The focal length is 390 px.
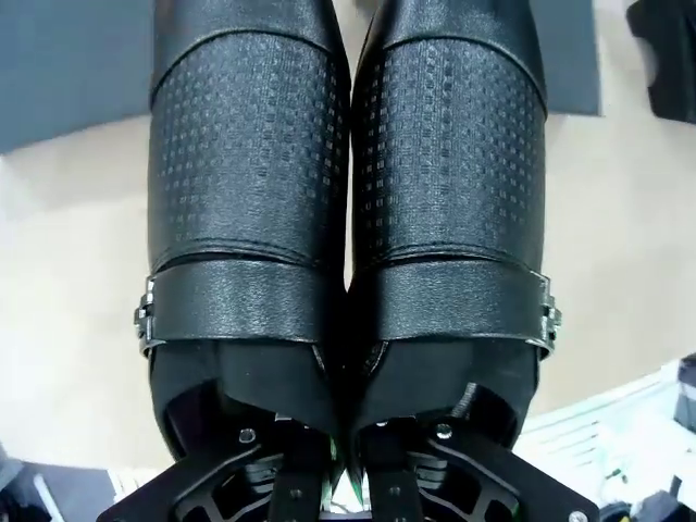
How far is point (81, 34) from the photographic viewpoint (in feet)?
0.72

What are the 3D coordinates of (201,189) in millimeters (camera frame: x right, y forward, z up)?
(-40, 102, 21)

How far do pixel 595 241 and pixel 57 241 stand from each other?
22.11 inches

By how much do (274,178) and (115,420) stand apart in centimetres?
36.0

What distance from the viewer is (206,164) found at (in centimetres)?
10.2

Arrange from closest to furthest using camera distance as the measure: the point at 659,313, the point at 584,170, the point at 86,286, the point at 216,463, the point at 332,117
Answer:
the point at 216,463 → the point at 332,117 → the point at 86,286 → the point at 584,170 → the point at 659,313

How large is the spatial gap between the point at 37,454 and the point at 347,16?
1.917 feet

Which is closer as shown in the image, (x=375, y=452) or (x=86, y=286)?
(x=375, y=452)

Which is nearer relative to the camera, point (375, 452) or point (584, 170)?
point (375, 452)

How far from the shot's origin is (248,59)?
0.10 metres

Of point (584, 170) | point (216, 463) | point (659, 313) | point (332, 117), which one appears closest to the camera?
point (216, 463)

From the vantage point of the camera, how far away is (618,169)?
0.38m

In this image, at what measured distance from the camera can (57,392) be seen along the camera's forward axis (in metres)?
0.32

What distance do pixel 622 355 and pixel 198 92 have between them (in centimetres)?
51.6

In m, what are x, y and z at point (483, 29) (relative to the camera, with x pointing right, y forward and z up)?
(0.043, 0.105, 0.076)

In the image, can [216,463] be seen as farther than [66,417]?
No

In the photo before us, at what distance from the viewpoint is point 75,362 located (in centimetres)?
32.0

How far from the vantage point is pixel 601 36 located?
1.186 ft

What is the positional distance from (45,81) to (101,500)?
1805 mm

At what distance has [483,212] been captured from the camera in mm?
105

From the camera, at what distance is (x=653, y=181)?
0.39m

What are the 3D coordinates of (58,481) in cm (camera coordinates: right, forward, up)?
(-131.8, 124.9, -97.6)
